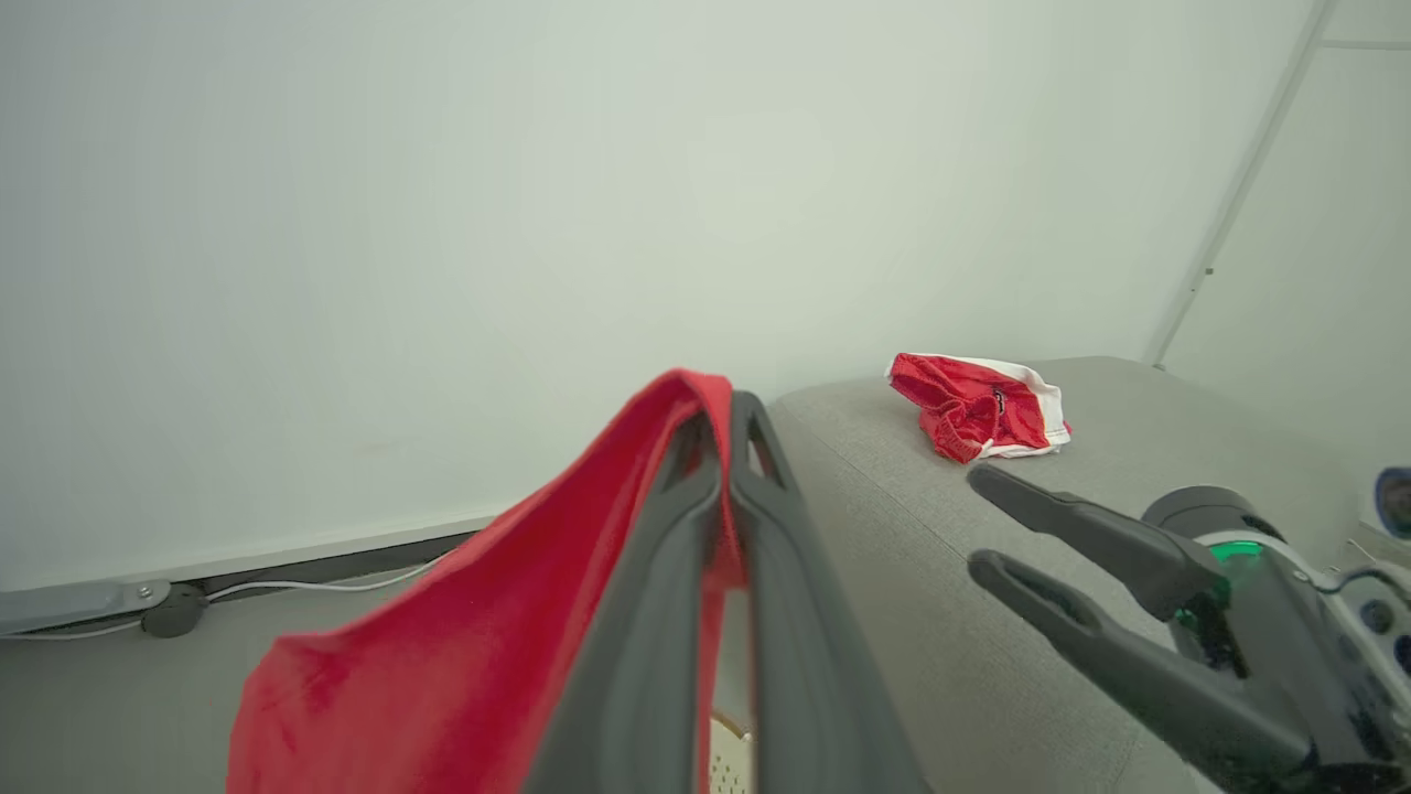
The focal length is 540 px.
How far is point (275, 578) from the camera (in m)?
0.66
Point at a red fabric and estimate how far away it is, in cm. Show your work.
Position in the image: (952, 387)
Edges: (910, 399), (1044, 431)
Size in the image = √((1044 − 910)² + (431 − 399)²) = 138 px
True size ≈ 15.5 cm
Depth = focal length × true size / size in the image = 540 × 15.5 / 138 = 60.7 cm
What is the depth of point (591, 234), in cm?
64.5
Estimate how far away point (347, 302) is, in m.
0.56
